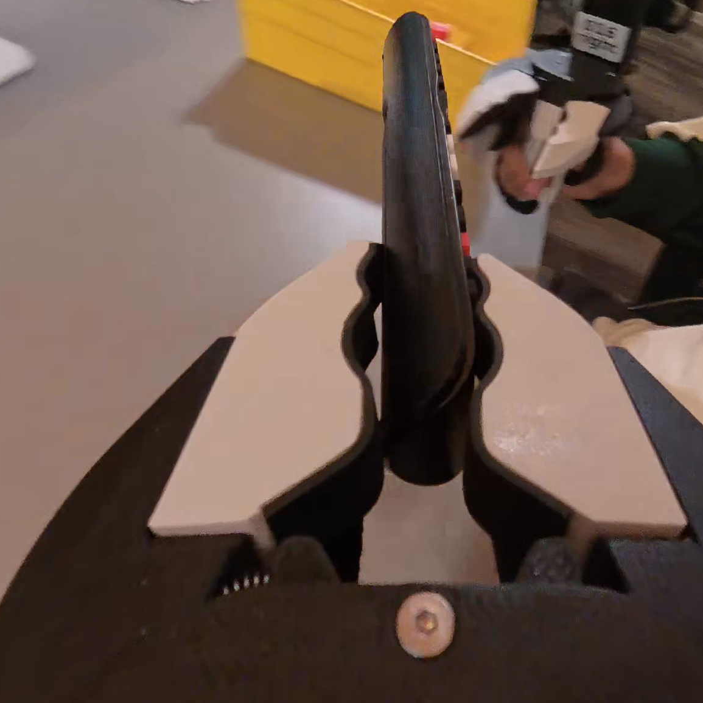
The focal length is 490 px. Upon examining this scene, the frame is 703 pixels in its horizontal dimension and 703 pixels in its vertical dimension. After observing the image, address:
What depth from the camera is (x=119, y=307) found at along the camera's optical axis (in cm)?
34.7

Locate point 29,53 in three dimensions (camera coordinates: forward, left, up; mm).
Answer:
(460, 279, 268)

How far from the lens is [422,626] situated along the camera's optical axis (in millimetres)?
56

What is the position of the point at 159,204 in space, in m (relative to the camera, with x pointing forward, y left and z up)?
(0.396, 0.142, 0.117)

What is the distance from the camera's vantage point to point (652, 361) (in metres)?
0.35

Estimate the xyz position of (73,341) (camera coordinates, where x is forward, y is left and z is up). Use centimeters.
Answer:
(33.1, 16.2, 1.0)

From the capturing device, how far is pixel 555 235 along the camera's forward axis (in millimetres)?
1547

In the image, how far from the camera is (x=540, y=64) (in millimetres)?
317

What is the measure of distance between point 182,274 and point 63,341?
0.08 meters

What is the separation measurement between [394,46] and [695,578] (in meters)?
0.18

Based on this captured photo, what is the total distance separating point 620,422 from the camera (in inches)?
2.87

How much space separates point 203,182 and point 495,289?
14.55 inches

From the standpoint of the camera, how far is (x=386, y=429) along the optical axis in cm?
11.3

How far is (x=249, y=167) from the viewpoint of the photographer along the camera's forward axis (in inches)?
17.08

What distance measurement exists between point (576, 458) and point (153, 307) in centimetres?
32.8

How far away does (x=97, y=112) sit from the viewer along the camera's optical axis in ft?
1.43
